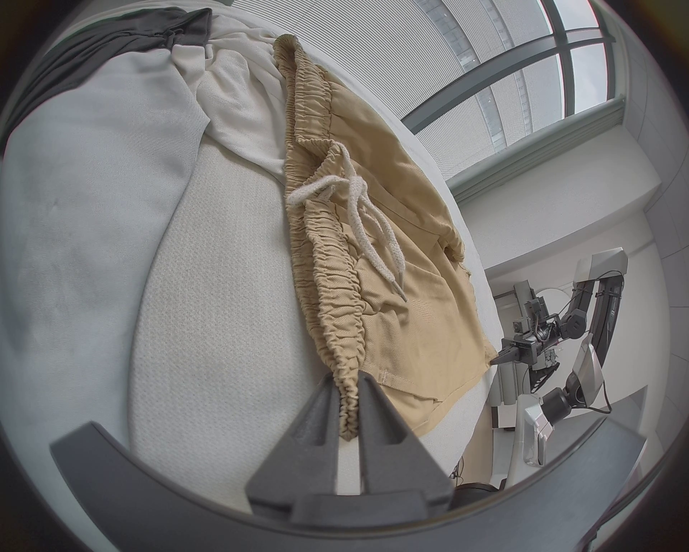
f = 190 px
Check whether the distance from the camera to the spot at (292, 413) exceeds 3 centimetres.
Yes.

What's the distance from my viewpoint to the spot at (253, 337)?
7.9 centimetres.

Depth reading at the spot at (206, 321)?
6.7 centimetres.

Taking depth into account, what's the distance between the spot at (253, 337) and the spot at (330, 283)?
4.5 centimetres.

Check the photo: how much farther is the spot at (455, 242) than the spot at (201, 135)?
17.5 centimetres.

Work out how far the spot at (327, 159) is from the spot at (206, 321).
11.0 centimetres.

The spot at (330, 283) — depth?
9.2 centimetres.

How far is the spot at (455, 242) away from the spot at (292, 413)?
28.1 centimetres.

